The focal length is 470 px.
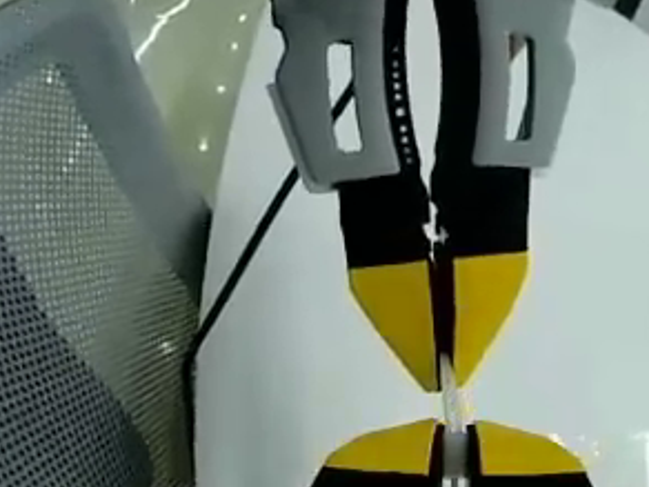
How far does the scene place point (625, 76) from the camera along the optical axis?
2.335 ft

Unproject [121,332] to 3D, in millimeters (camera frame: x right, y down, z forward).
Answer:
(-103, 45, 214)

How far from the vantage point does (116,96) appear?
234 millimetres

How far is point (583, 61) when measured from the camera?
70.3 centimetres

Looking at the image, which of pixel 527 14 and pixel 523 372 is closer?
pixel 527 14

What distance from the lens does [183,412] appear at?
220 millimetres

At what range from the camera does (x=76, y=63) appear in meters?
0.207

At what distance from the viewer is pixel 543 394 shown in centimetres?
23.6

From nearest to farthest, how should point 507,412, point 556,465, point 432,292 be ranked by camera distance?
point 556,465 < point 432,292 < point 507,412

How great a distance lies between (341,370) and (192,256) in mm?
117

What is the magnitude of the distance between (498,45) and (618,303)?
276 mm

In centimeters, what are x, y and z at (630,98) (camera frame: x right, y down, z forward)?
(49.2, -23.5, 61.7)

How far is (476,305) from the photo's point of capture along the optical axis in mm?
123

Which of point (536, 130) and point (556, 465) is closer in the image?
point (556, 465)

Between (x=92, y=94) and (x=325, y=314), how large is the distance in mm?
176

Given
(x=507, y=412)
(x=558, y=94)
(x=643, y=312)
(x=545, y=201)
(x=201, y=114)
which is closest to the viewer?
(x=558, y=94)

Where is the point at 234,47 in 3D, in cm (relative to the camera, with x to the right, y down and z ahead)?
(-51.2, -98.3, 226.0)

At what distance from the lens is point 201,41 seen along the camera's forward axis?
2.276 meters

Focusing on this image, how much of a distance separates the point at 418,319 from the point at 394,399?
0.386 feet

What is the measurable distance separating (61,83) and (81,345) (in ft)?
0.405

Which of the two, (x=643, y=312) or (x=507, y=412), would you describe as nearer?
(x=507, y=412)

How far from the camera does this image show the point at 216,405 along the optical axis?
214 millimetres

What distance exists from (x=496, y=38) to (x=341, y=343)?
0.611 ft
